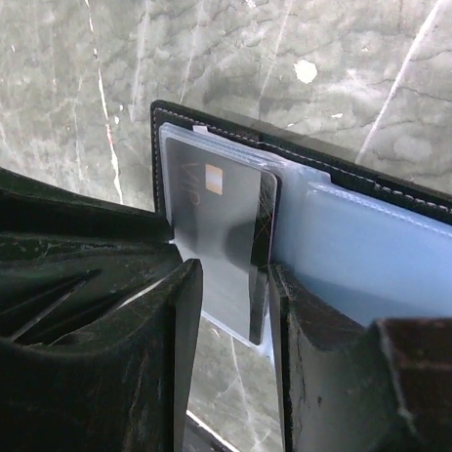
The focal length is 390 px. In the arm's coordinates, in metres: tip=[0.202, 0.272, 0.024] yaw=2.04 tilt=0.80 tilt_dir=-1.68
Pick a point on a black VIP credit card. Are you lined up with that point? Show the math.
Black VIP credit card: pixel (220, 199)
Going straight down, the gripper lands at: (252, 257)
Error right in the image ≈ -0.016 m
Error up in the image ≈ 0.021 m
Image right, in the arm's axes = (cos(yaw), sin(yaw)) = (cos(2.04), sin(2.04)) = (-0.452, 0.892)
Image up, in the arm's axes = (-sin(yaw), cos(yaw)) = (-0.892, -0.452)
Move = error right * image right + error up * image up = -0.016 * (-0.452, 0.892) + 0.021 * (-0.892, -0.452) = (-0.012, -0.024) m
Goal = tip + move = (0.202, 0.272) + (-0.012, -0.024) = (0.190, 0.248) m
Distance to move = sqrt((-0.012)^2 + (-0.024)^2) = 0.027 m
Lined up (within 0.02 m)? 0.027 >= 0.02, so no
